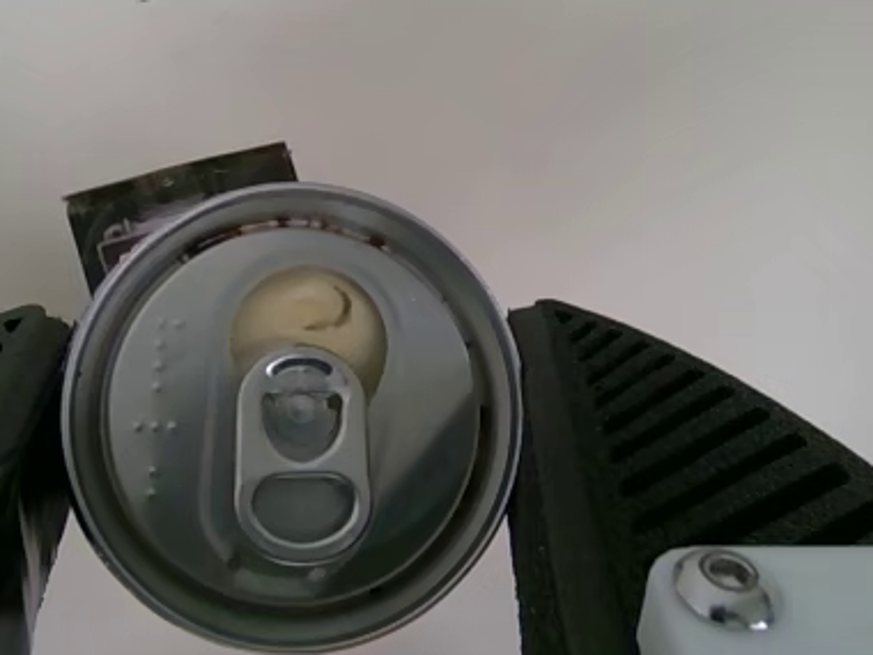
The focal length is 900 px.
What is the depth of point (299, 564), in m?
0.101
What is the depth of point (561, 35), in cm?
31.6
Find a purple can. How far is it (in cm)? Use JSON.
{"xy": [168, 472], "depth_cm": 10.6}
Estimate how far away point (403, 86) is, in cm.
30.1
